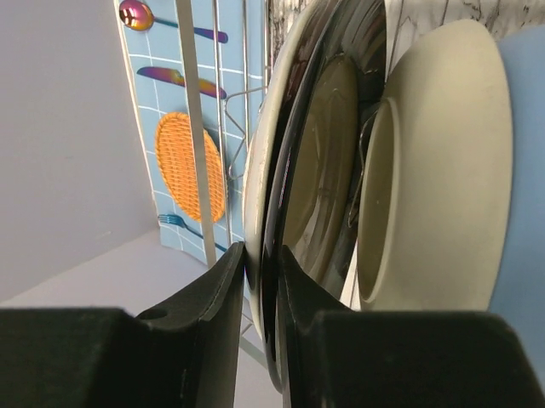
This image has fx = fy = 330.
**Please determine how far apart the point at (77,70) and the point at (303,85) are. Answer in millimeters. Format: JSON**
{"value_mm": 552}

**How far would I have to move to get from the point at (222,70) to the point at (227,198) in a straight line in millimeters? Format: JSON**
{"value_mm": 174}

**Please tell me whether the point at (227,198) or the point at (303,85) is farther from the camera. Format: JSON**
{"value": "point at (227,198)"}

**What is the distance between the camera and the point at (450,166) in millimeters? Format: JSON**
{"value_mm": 119}

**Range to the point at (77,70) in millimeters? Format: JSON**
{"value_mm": 526}

